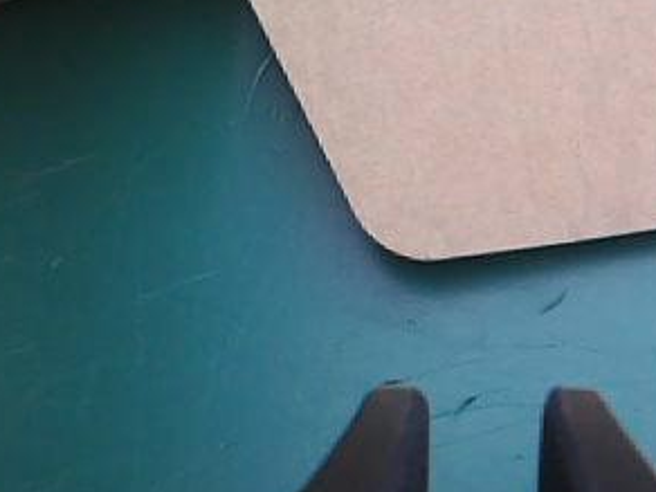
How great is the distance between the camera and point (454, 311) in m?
0.27

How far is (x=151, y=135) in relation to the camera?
0.29m

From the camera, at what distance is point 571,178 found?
272mm

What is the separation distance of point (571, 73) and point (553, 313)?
2.50 inches

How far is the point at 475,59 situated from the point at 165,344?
4.17 inches

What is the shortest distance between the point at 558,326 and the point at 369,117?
72 millimetres

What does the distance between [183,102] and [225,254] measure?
44mm

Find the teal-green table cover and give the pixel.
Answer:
(68,295)

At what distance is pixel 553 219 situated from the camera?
0.27m

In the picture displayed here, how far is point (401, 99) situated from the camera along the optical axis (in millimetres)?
285

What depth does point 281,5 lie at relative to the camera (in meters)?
0.30

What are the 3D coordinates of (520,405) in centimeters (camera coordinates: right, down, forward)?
(4.5, 3.8, 26.1)

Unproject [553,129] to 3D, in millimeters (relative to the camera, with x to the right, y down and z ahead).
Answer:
(57, -30, 277)

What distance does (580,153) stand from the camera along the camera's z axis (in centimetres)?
27.3

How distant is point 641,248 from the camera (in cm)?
26.6
